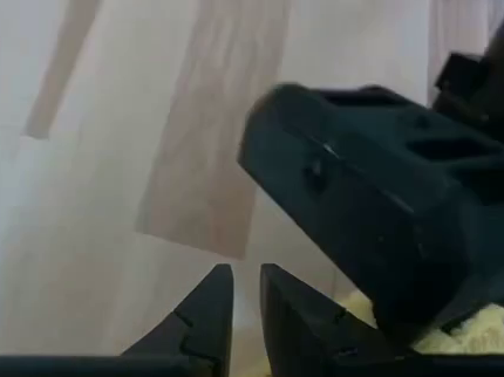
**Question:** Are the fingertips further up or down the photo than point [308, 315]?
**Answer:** up

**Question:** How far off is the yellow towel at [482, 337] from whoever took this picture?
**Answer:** 6.9 inches

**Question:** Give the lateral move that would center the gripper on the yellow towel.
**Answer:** right by 4.6 inches

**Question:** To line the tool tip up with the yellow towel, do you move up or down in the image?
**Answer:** down

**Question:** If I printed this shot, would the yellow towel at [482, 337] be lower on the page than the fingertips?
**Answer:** yes

